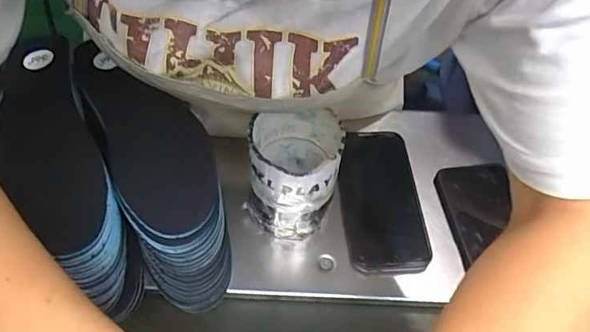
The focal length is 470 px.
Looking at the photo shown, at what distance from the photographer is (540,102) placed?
0.220 meters

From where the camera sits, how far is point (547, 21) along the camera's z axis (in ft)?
0.685

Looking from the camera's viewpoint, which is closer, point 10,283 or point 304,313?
point 10,283

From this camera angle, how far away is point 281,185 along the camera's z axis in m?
0.397

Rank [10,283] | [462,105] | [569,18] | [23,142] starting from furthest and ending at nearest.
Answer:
[462,105] → [23,142] → [10,283] → [569,18]

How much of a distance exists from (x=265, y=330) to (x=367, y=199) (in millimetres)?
178

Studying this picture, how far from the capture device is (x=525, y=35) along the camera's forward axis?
0.713 ft

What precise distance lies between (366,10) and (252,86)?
3.31 inches

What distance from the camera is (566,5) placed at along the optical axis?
20.4cm

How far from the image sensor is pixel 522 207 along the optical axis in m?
0.256

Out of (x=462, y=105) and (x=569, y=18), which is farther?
(x=462, y=105)

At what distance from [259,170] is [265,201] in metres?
0.045

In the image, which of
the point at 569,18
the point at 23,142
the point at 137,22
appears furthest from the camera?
the point at 23,142

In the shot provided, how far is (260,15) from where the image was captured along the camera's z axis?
10.47 inches

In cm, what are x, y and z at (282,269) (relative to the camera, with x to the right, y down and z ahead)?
(-1.5, 12.5, 56.7)

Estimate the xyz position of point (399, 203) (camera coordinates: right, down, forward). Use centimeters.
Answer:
(11.0, 3.9, 49.7)

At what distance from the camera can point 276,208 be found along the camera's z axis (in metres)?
0.429

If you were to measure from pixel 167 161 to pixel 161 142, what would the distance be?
1.8cm

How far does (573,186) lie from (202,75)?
0.692 ft

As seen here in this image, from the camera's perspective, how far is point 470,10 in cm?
24.8

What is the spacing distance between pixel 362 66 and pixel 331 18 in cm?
4.2

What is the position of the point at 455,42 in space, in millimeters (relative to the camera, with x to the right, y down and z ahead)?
(96, -74, 282)

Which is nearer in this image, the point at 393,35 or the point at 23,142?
the point at 393,35
